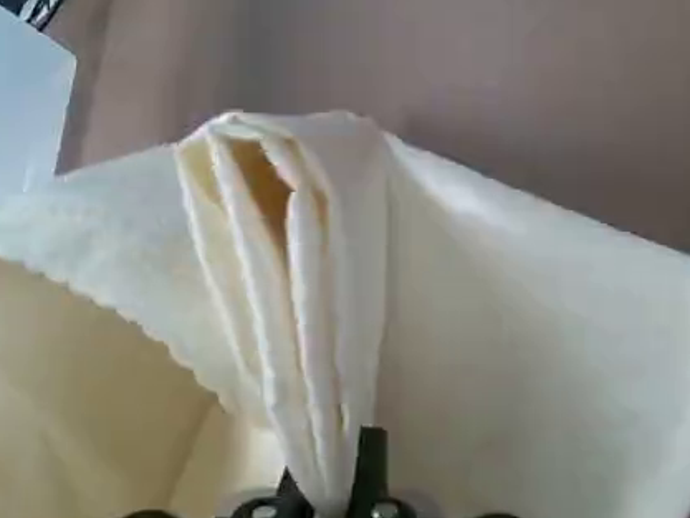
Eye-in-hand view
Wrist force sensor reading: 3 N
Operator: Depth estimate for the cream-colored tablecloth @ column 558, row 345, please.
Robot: I'd estimate 197 mm.
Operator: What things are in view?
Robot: Cloth, gripper jaws, a brownish surface, a pale object in the corner
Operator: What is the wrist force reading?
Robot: 3 N
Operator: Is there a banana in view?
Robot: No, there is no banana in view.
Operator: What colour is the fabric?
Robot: The fabric is a pale cream colour.
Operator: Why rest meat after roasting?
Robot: Resting helps the meat hold on to its juices when it is cut.
